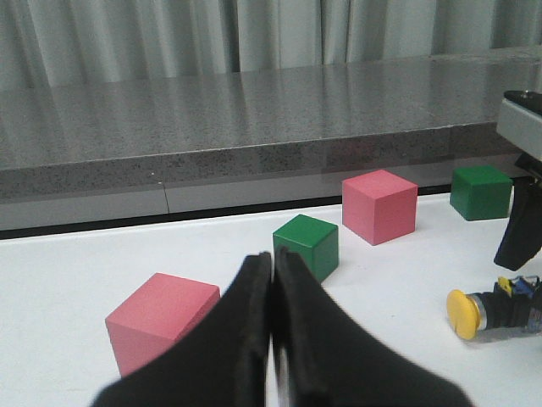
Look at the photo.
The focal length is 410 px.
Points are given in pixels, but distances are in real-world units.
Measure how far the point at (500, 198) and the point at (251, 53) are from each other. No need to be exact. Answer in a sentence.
A string stretched from the point at (500, 198) to the point at (251, 53) would measure 799mm.
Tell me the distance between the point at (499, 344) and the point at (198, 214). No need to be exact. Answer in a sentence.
The distance separating the point at (499, 344) and the point at (198, 214) is roughly 377mm.
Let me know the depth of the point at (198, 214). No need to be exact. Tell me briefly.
The camera is separated from the point at (198, 214) by 568mm.
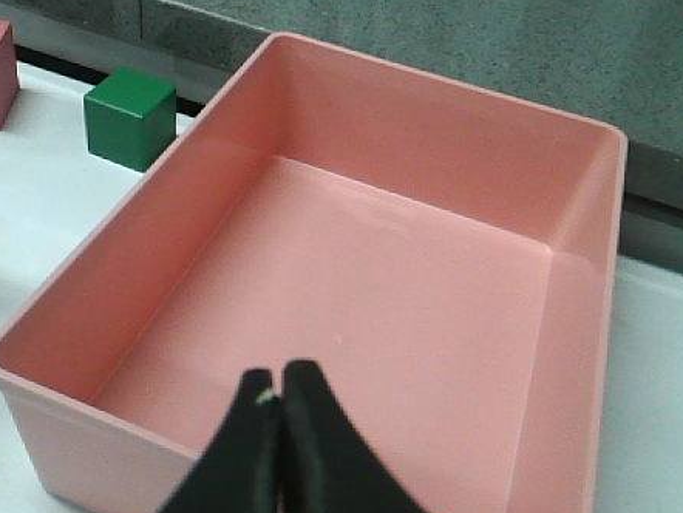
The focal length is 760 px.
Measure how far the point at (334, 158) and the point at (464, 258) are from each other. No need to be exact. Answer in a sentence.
A string stretched from the point at (334, 158) to the point at (464, 258) would measure 119mm.
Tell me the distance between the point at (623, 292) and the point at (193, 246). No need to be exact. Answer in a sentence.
The distance separating the point at (623, 292) and the point at (193, 246) is roughly 290mm.
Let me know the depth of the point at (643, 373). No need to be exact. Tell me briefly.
The camera is separated from the point at (643, 373) by 488mm.
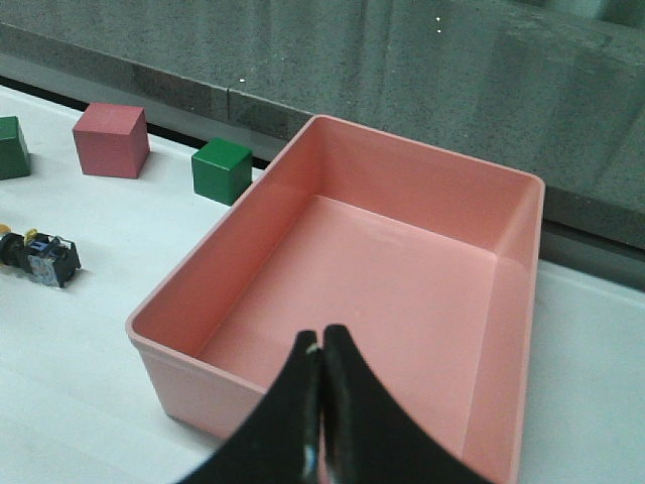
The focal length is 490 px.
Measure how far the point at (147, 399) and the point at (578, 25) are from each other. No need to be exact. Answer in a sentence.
A string stretched from the point at (147, 399) to the point at (578, 25) would measure 911mm.
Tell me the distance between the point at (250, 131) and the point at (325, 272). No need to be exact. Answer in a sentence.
The distance separating the point at (250, 131) and the point at (325, 272) is roughly 203mm.
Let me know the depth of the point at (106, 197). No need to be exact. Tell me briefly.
The camera is separated from the point at (106, 197) by 545mm.
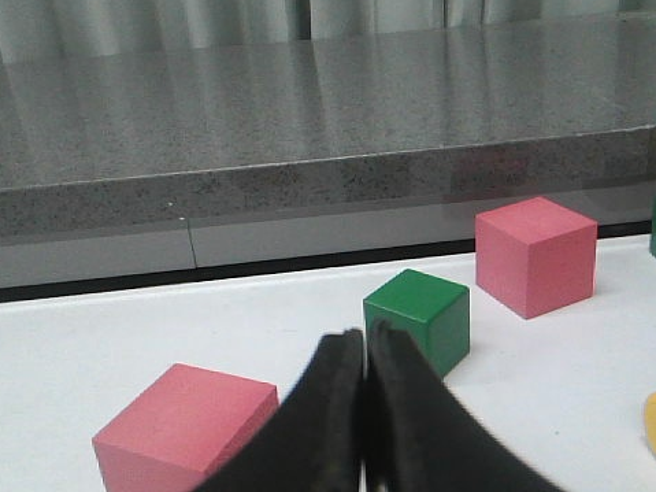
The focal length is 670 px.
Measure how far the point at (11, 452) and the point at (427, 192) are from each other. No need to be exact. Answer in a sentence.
A string stretched from the point at (11, 452) to the point at (427, 192) would measure 335mm.
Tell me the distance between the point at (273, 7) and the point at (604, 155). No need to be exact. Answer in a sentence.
The distance separating the point at (273, 7) and the point at (604, 155) is roughly 735mm.
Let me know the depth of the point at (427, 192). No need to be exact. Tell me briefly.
The camera is separated from the point at (427, 192) by 538mm.
